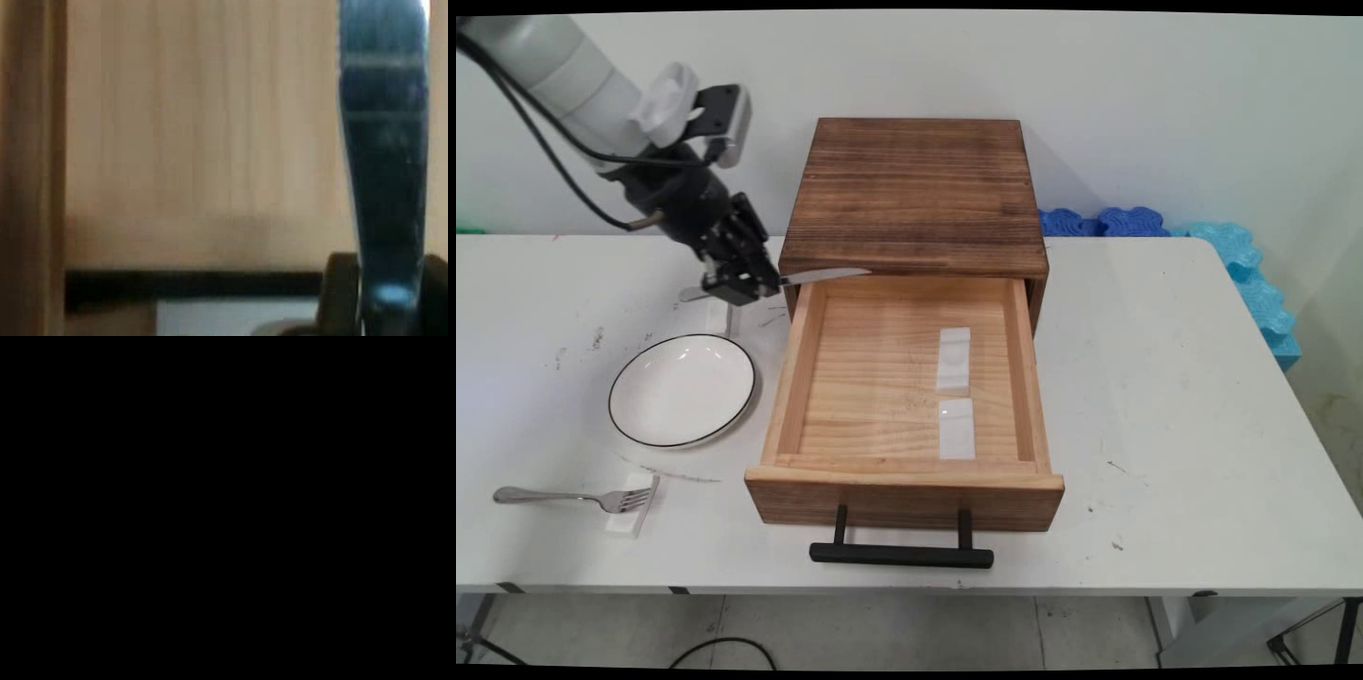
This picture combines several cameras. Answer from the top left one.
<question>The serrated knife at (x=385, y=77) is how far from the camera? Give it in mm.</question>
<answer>About 149 millimeters</answer>
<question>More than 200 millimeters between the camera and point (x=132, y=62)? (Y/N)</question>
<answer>Y</answer>
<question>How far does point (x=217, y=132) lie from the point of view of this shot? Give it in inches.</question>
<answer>About 14.3 inches</answer>
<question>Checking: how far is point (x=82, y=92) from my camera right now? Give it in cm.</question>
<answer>About 36.8 centimeters</answer>
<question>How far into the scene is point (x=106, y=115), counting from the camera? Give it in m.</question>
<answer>About 0.366 meters</answer>
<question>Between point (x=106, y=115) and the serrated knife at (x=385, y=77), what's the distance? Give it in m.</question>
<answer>About 0.228 meters</answer>
